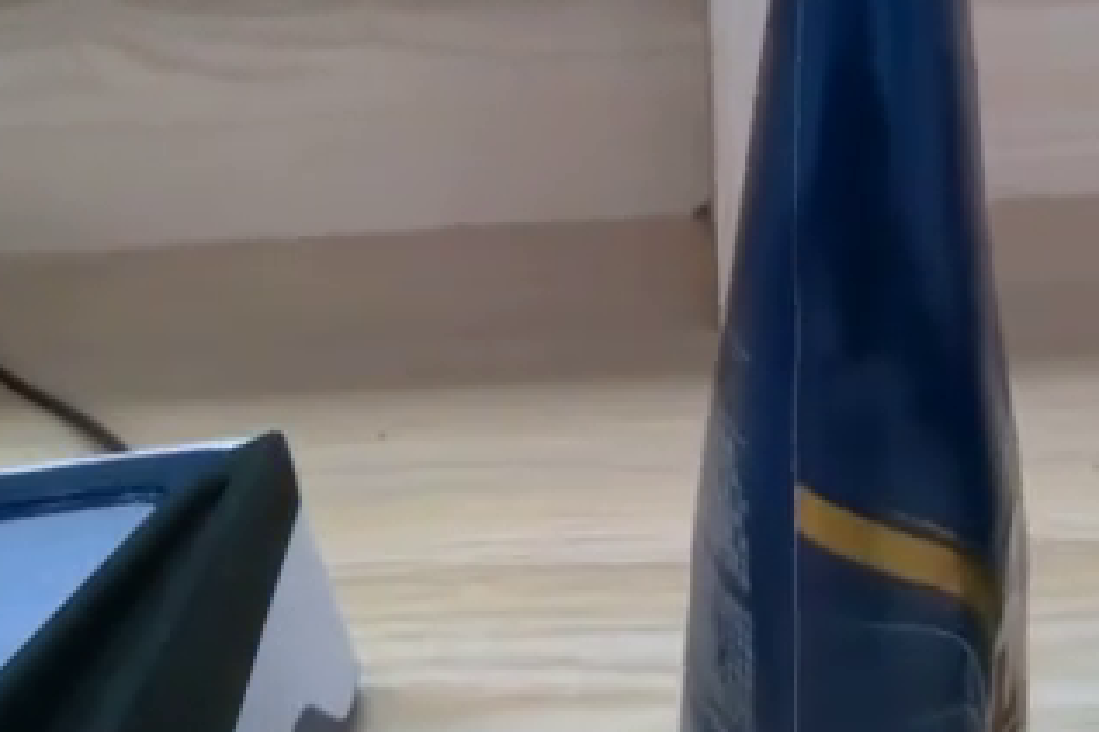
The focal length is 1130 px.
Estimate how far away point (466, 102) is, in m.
0.45
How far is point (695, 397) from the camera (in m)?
0.36
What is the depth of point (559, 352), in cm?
38.8
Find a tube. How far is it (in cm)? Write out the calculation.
Pixel: (854, 483)
Edges: (705, 445), (1017, 445)
Span in pixels = 1017 - 705 = 312 px
True span ≈ 3.4 cm
Depth = focal length * true span / span in pixels = 1130 * 3.4 / 312 = 12.3 cm
